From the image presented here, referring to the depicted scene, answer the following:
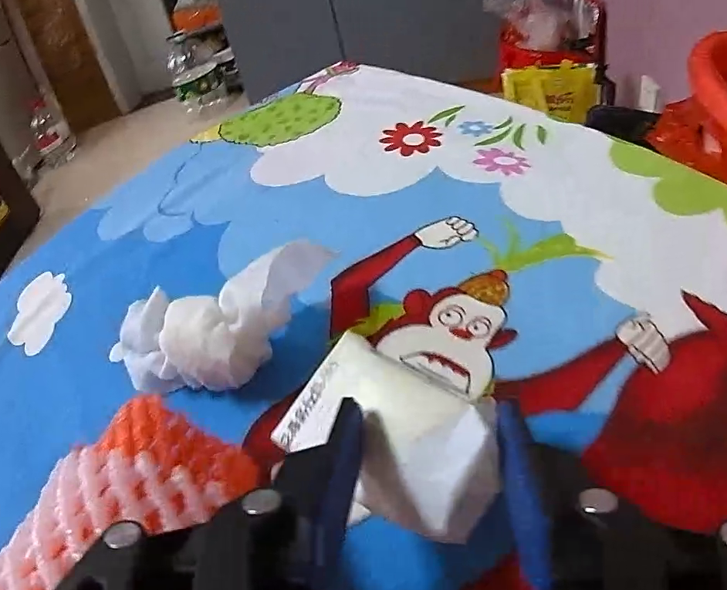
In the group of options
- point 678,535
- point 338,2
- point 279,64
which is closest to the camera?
point 678,535

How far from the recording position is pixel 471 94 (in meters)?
0.303

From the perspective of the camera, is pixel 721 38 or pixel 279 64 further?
pixel 279 64

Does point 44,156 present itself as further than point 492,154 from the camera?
Yes

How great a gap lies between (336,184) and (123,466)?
19.1 cm

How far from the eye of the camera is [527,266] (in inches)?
7.32

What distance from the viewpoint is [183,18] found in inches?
74.80

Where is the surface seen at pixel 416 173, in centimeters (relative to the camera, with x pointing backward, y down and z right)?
(-24.9, -6.6, 2.8)

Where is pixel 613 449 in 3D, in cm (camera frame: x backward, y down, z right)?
(-12.6, 4.8, 7.6)

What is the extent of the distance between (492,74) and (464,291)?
5.337 ft

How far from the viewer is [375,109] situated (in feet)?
1.040

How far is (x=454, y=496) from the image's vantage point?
108 millimetres

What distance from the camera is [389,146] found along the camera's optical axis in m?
0.277

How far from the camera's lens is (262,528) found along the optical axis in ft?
0.244

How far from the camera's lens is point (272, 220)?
0.252 m

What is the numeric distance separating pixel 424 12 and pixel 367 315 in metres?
1.555

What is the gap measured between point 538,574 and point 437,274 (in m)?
0.141

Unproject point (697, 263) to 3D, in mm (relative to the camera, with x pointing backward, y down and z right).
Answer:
(-162, -14, 138)

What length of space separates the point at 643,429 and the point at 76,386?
24.9 centimetres

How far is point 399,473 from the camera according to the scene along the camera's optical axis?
0.117 meters

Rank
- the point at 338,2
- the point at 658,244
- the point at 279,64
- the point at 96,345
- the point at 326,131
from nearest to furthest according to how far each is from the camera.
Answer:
the point at 658,244, the point at 96,345, the point at 326,131, the point at 338,2, the point at 279,64

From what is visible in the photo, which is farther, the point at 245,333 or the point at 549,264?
the point at 549,264

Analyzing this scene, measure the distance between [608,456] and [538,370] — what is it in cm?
3.9
